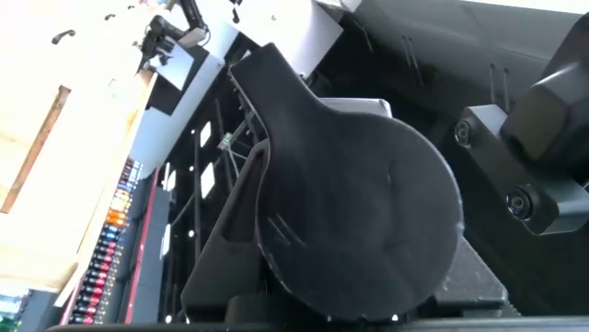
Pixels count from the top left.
- camera distance the spot at pixel 56,204 minus the spot at pixel 5,112 (centimetres): 31.9
- the spot at pixel 517,171 depth (from camera) (centimetres): 17.0
- camera-to-spot at pixel 512,193 distance (centimetres): 17.3
- dist the spot at pixel 56,204 to the spot at pixel 517,171 (centimetres): 105.6
- the spot at pixel 512,193 to the spot at pixel 28,111 dist (centimetres): 71.2
